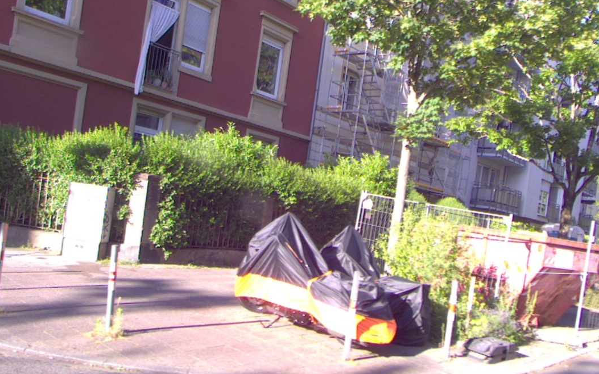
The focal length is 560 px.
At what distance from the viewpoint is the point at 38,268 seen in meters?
9.14

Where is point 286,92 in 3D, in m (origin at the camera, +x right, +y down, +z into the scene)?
(-0.44, -3.09, 19.33)

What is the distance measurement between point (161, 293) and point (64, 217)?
3.48 meters

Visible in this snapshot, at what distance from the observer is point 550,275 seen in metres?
9.76

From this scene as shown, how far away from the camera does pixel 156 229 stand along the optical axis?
10662 mm

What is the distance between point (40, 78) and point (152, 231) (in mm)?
5316

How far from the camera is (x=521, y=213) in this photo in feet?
106

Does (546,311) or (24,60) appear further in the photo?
(24,60)

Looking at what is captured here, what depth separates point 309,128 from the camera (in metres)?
20.3

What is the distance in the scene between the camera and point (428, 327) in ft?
23.7

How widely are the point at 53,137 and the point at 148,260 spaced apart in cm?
324

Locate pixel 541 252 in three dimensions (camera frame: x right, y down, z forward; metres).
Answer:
(4.25, 1.10, 9.67)

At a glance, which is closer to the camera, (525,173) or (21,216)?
(21,216)

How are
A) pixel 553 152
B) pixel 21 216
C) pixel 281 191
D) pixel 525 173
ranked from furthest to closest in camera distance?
pixel 525 173 → pixel 553 152 → pixel 281 191 → pixel 21 216

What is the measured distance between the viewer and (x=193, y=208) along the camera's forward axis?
37.6 ft

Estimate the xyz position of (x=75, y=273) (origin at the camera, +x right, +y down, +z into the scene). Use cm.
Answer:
(-361, 135, 919)

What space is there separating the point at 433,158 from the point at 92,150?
1930 cm

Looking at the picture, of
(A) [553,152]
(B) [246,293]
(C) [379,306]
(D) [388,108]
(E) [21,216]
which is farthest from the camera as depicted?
(D) [388,108]

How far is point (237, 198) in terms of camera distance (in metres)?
12.2

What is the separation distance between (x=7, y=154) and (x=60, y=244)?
1.97 metres

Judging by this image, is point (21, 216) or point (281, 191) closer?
point (21, 216)

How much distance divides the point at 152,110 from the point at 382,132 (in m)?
10.2

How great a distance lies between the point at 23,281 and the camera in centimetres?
815
